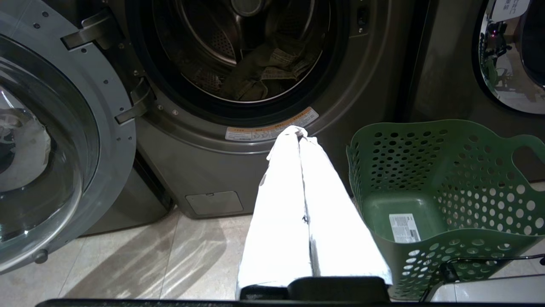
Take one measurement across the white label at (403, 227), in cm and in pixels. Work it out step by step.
Real size: about 7.1 cm
Endpoints: (392, 230), (415, 225)
Size in pixels = sqrt((415 - 392)^2 + (230 - 225)^2) = 24 px
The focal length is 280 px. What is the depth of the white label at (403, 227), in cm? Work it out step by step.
Depth = focal length * real size / size in pixels = 280 * 7.1 / 24 = 82.8 cm
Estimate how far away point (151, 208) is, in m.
0.898
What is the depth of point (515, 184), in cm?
55.4
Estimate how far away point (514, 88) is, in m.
0.588
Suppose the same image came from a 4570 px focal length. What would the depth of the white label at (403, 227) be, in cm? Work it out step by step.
Depth = focal length * real size / size in pixels = 4570 * 7.1 / 24 = 1352.0 cm
